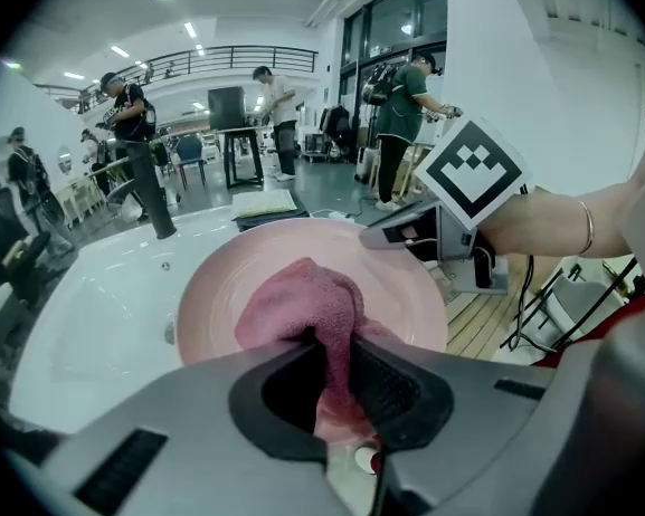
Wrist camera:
> Tell me the distance from the viewpoint to the point at column 318, row 306. Round it.
Approx. 0.1 m.
> The point at column 358, row 107 or the point at column 259, row 175, which one's closer?
The point at column 259, row 175.
> Can you see whether the point at column 218, row 111 or the point at column 181, row 237 is farther from the camera?
The point at column 218, row 111.
> The point at column 285, row 127 and the point at column 413, row 232: which of them is farther from the lens?
The point at column 285, row 127.
> how far the point at column 358, row 107 from the point at column 218, row 111
Round it.
Approx. 3.3 m.
